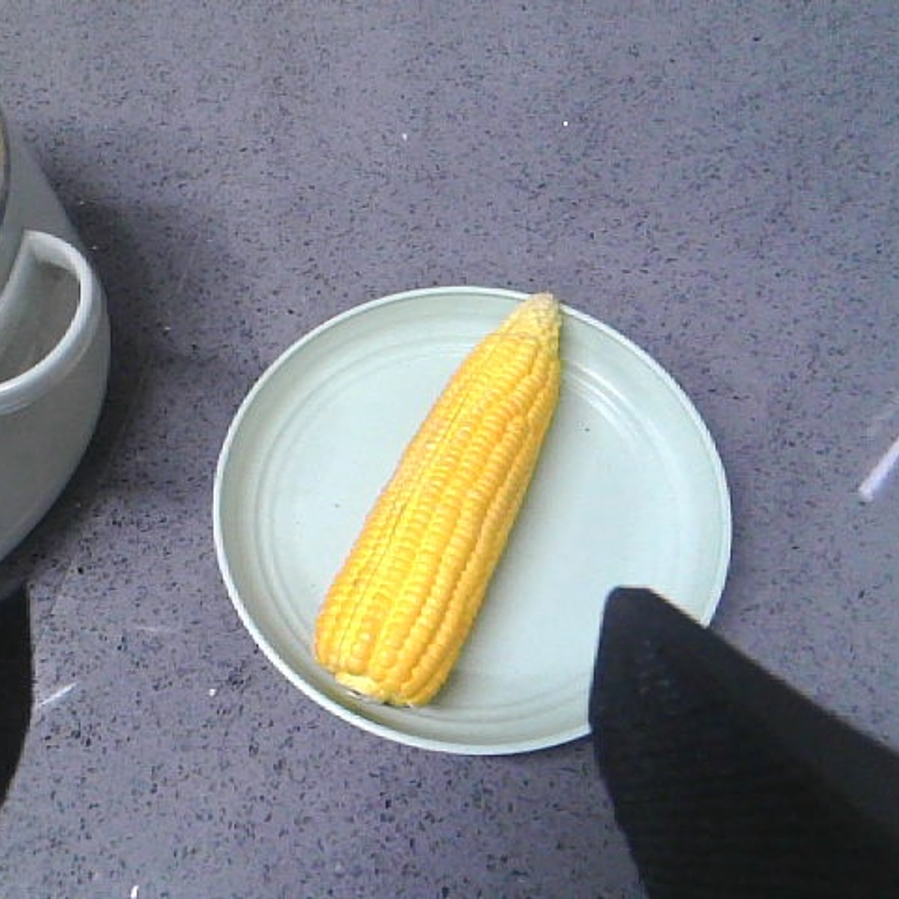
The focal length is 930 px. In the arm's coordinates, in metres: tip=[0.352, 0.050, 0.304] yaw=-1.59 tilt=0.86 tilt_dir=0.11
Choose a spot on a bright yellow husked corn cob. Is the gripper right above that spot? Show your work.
Bright yellow husked corn cob: at (409, 589)
Spot straight below the gripper: (404, 819)
Error right in the image ≈ 0.006 m
Error up in the image ≈ 0.069 m
Image right, in the arm's axes = (cos(yaw), sin(yaw)) = (cos(-1.59), sin(-1.59)) = (-0.019, -1.000)
Image up, in the arm's axes = (-sin(yaw), cos(yaw)) = (1.000, -0.019)
Move = error right × image right + error up × image up = 0.006 × (-0.019, -1.000) + 0.069 × (1.000, -0.019) = (0.069, -0.007) m
New position = tip + move = (0.352, 0.050) + (0.069, -0.007) = (0.421, 0.043) m
Distance to move = √(0.069² + (-0.007)²) = 0.069 m
Lined up (within 0.02 m)? 0.069 ≥ 0.02, so no
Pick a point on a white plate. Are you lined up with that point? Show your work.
White plate: at (626, 506)
Spot straight below the gripper: (404, 819)
Error right in the image ≈ 0.091 m
Error up in the image ≈ 0.114 m
Image right, in the arm's axes = (cos(yaw), sin(yaw)) = (cos(-1.59), sin(-1.59)) = (-0.019, -1.000)
Image up, in the arm's axes = (-sin(yaw), cos(yaw)) = (1.000, -0.019)
Move = error right × image right + error up × image up = 0.091 × (-0.019, -1.000) + 0.114 × (1.000, -0.019) = (0.112, -0.093) m
New position = tip + move = (0.352, 0.050) + (0.112, -0.093) = (0.464, -0.043) m
Distance to move = √(0.112² + (-0.093)²) = 0.146 m
Lined up (within 0.02 m)? 0.146 ≥ 0.02, so no
